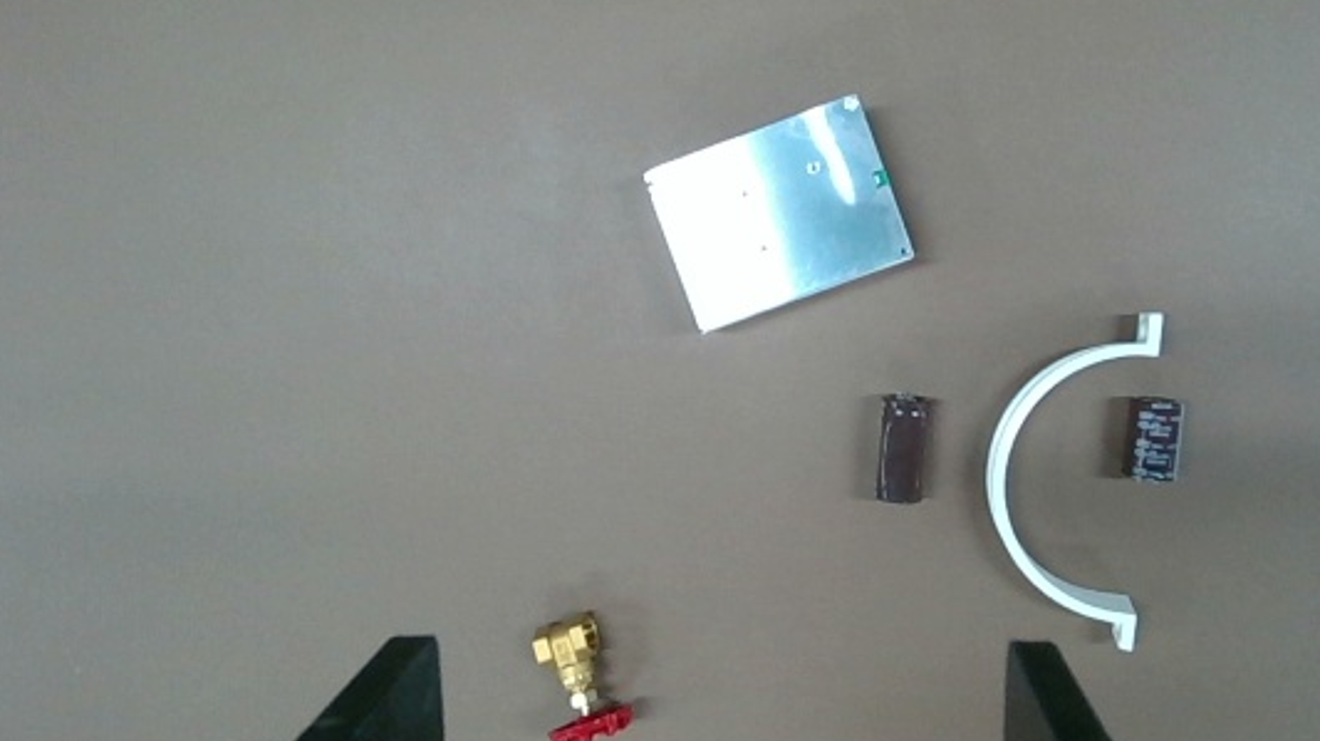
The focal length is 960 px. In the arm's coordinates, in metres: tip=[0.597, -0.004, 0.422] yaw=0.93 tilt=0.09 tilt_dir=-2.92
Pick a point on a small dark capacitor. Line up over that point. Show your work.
Small dark capacitor: at (905, 420)
Spot straight below the gripper: (816, 410)
Offset right in the image ≈ 0.052 m
Offset up in the image ≈ -0.003 m
Image right, in the arm's axes = (cos(yaw), sin(yaw)) = (cos(0.93), sin(0.93)) = (0.598, 0.802)
Image up, in the arm's axes = (-sin(yaw), cos(yaw)) = (-0.802, 0.598)
Move = offset right × image right + offset up × image up = 0.052 × (0.598, 0.802) + (-0.003) × (-0.802, 0.598) = (0.034, 0.040) m
New position = tip + move = (0.597, -0.004) + (0.034, 0.040) = (0.631, 0.036) m
Length of the move = √(0.034² + 0.040²) = 0.052 m
Already lined up (within 0.02 m)? 0.052 ≥ 0.02, so no
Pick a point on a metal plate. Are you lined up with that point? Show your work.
Metal plate: at (778, 214)
Spot straight below the gripper: (816, 410)
Offset right in the image ≈ -0.019 m
Offset up in the image ≈ 0.117 m
Image right, in the arm's axes = (cos(yaw), sin(yaw)) = (cos(0.93), sin(0.93)) = (0.598, 0.802)
Image up, in the arm's axes = (-sin(yaw), cos(yaw)) = (-0.802, 0.598)
Move = offset right × image right + offset up × image up = -0.019 × (0.598, 0.802) + 0.117 × (-0.802, 0.598) = (-0.105, 0.055) m
New position = tip + move = (0.597, -0.004) + (-0.105, 0.055) = (0.492, 0.051) m
Length of the move = √((-0.105)² + 0.055²) = 0.119 m
Lined up (within 0.02 m)? 0.119 ≥ 0.02, so no
